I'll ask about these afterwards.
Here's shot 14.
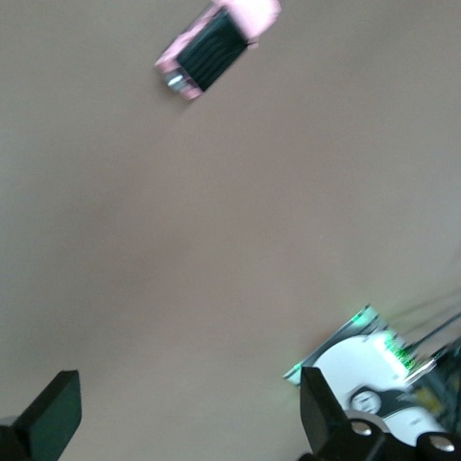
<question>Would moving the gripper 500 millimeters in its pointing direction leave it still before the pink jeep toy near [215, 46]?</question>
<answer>Nope</answer>
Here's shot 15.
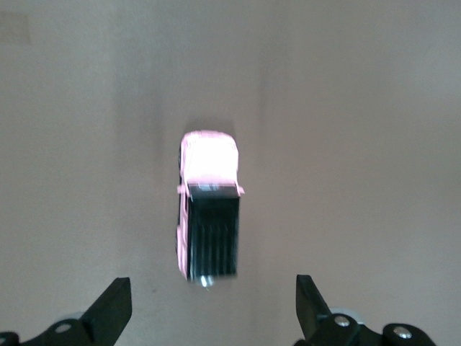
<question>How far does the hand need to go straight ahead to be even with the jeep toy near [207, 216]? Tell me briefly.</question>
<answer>44 millimeters more.</answer>
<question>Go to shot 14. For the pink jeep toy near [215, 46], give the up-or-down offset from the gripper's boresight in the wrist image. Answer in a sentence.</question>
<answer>You need 235 millimeters up.</answer>
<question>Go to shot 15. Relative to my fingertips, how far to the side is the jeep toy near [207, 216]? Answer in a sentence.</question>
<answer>It comes to 8 millimeters left.</answer>
